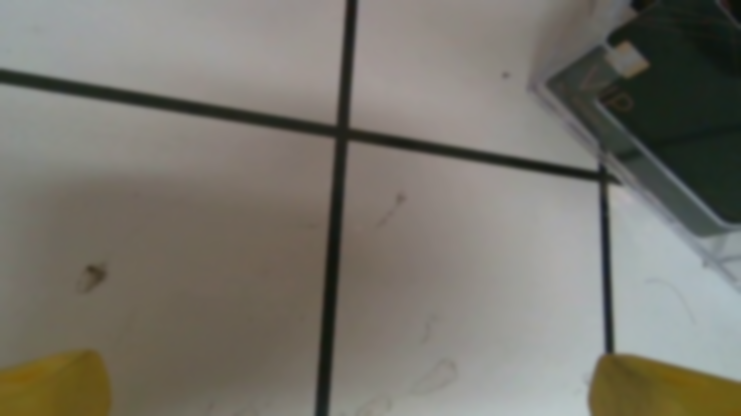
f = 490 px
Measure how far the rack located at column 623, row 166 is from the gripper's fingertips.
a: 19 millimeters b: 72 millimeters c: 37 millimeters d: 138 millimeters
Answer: d: 138 millimeters
